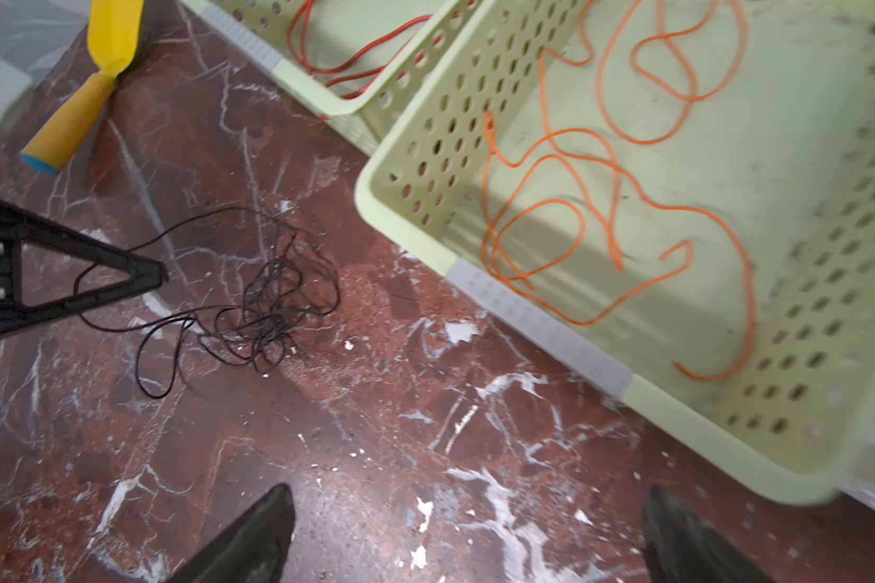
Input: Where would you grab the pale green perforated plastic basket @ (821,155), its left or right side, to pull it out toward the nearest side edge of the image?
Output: right
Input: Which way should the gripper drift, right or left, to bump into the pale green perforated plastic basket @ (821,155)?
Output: right
